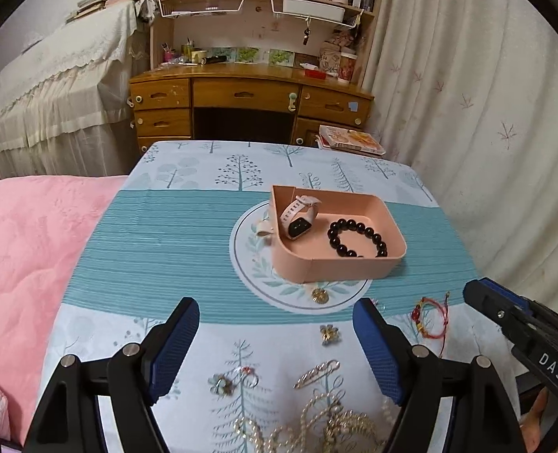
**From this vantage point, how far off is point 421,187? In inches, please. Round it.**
20 inches

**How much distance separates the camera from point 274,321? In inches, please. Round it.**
10 inches

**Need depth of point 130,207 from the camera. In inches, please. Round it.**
14 inches

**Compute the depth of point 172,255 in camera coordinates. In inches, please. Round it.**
11 inches

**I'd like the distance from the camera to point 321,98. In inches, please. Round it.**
39 inches

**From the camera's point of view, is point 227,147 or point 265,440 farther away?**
Point 227,147

